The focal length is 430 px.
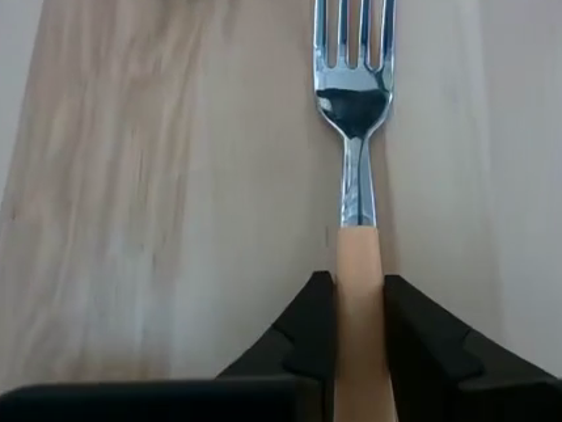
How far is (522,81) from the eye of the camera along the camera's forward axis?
11.7 centimetres

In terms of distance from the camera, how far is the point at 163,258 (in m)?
0.105

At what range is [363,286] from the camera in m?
0.096

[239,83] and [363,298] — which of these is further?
[239,83]

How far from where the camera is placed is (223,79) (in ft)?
0.381

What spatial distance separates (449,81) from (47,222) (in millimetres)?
111

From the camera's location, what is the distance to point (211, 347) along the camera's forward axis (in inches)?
3.93

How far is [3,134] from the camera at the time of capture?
0.112 metres

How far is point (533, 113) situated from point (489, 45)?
0.024 meters

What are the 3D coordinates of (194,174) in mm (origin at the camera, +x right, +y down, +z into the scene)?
(-22, -9, 110)

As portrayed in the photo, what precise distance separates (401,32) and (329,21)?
2.1 centimetres

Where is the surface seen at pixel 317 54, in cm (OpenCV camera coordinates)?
(1.0, -4.3, 11.7)

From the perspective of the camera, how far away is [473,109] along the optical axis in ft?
0.376

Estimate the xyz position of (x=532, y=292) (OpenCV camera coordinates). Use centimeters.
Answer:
(6.5, 2.1, 10.3)

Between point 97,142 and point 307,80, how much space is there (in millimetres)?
56

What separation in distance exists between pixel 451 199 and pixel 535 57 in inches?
2.09

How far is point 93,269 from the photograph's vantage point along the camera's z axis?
0.342ft

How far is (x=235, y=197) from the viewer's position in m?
0.109

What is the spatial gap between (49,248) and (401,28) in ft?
0.359
